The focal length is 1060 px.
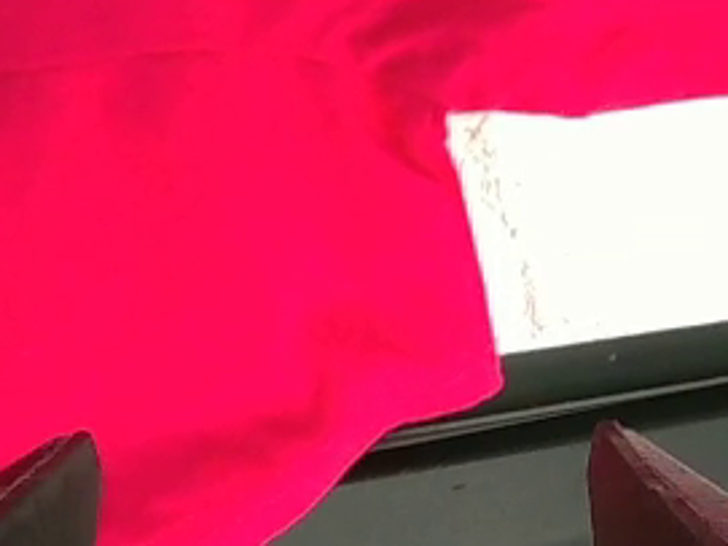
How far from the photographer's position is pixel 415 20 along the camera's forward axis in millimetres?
244

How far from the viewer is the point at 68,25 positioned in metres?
0.215

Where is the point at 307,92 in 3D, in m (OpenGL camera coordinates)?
(-0.013, 0.040, -0.240)

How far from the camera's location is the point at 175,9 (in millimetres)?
223

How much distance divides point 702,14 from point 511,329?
9.7cm

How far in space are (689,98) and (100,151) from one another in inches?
6.24

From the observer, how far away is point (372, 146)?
0.825 ft

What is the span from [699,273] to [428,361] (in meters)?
0.095

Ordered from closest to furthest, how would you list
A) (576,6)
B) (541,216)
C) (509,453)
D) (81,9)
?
1. (81,9)
2. (576,6)
3. (541,216)
4. (509,453)

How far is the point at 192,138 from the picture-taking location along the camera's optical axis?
0.234 m

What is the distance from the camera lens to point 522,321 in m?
0.296

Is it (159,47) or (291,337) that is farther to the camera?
(291,337)

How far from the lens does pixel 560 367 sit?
1.023 ft

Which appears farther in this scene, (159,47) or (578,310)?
(578,310)

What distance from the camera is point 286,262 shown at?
0.253 m

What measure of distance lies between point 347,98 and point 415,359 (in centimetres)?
7.1

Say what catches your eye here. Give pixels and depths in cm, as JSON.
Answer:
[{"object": "crimson shirt", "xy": [14, 84], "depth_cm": 21.5}]

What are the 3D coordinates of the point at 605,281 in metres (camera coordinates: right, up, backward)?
(0.069, -0.003, -0.302)
